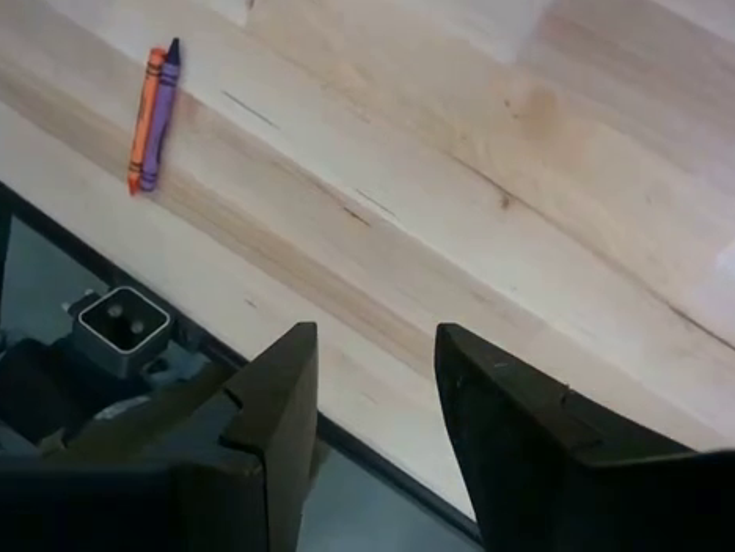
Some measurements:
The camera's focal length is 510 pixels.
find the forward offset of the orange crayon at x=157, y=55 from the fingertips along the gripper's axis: Looks like 7.9 inches.
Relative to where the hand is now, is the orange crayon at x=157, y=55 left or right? I'm going with left.
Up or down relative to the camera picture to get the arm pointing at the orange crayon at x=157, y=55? Looks like up.
